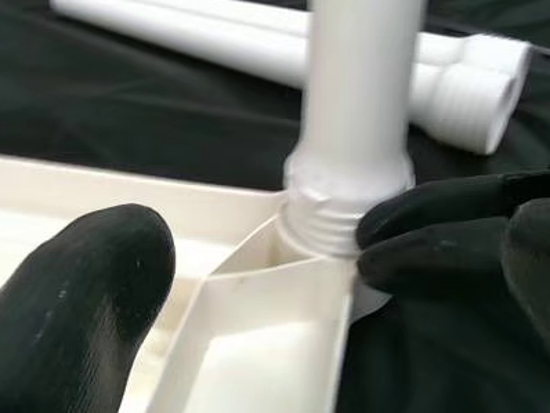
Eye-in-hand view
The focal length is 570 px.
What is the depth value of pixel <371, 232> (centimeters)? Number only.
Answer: 20.4
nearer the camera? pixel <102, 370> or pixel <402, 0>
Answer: pixel <102, 370>
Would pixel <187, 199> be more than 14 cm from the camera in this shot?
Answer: yes
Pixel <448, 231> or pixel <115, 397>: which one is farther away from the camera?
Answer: pixel <448, 231>
